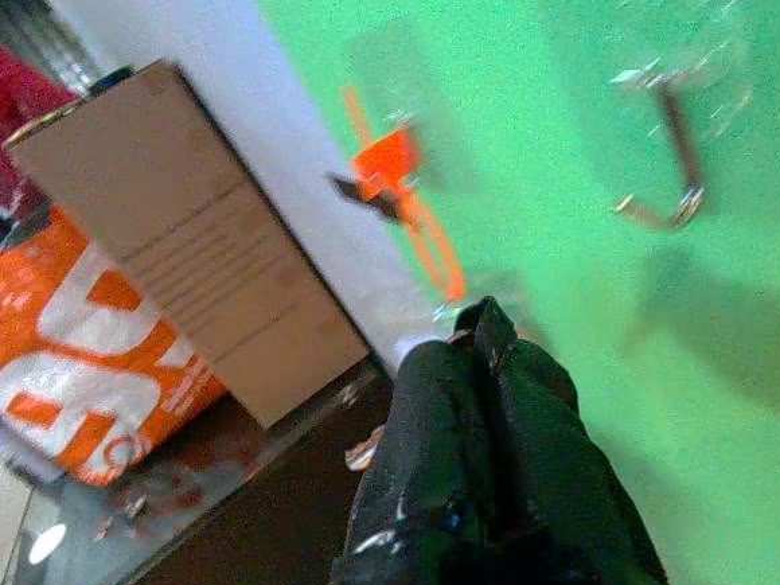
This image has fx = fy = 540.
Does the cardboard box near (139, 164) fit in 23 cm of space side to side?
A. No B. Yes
B. Yes
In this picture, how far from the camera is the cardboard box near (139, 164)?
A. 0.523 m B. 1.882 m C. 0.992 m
A. 0.523 m
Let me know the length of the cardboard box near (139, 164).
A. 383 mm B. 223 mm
A. 383 mm
